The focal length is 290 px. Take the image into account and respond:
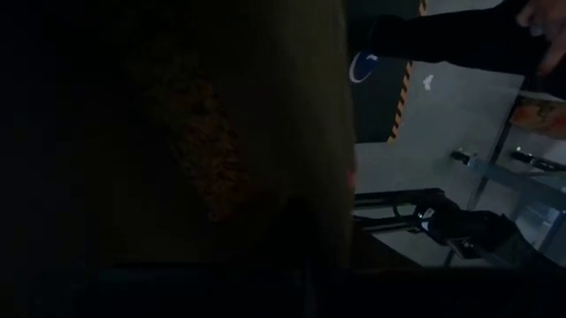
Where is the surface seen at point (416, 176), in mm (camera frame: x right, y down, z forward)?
(818, 91, 1777)

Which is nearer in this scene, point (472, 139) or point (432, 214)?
point (432, 214)

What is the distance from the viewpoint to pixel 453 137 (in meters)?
1.763

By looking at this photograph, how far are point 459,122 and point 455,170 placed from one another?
0.337m

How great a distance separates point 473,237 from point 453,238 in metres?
0.028

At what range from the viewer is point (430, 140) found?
5.582 ft

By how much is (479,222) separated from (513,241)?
0.048m

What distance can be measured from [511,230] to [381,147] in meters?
1.208

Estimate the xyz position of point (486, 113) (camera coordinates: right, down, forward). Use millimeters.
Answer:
(1286, -306, 1803)

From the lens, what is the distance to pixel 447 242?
0.460 metres

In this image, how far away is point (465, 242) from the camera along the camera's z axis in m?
0.445

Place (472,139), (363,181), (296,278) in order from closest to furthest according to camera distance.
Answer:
(296,278), (363,181), (472,139)

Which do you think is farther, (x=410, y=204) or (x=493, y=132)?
(x=493, y=132)

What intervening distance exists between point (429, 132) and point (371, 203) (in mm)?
1378

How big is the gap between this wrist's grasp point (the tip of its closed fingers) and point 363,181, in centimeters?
158.9

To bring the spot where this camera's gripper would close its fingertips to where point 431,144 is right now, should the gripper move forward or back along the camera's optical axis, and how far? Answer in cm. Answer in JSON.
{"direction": "forward", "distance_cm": 160.8}

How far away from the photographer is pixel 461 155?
1844mm

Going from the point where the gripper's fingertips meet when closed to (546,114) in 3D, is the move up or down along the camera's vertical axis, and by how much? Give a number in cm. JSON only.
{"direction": "up", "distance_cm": 33.7}

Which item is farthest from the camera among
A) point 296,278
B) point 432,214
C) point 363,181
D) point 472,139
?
point 472,139

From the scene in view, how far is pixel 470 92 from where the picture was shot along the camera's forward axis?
1.689 m

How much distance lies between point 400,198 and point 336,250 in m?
0.500

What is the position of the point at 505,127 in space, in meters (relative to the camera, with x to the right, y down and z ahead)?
(1.498, -0.231, 1.922)

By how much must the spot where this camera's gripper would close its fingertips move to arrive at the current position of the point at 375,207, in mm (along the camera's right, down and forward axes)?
(154, 64, 409)

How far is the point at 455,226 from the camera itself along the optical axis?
45.5cm

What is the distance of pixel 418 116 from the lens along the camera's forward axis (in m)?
1.594

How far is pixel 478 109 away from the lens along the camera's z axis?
5.771 feet

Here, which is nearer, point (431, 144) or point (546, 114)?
point (431, 144)
